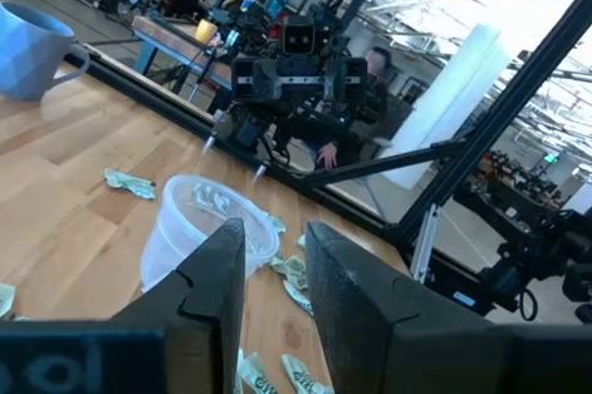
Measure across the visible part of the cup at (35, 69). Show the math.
True size: about 11.9 cm
Edge pixels: (29, 99), (47, 14)
Apparent size = sqrt((47 - 29)^2 + (99 - 14)^2) = 87 px
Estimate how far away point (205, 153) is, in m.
0.69
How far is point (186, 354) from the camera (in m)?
0.05
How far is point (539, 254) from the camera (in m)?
0.77
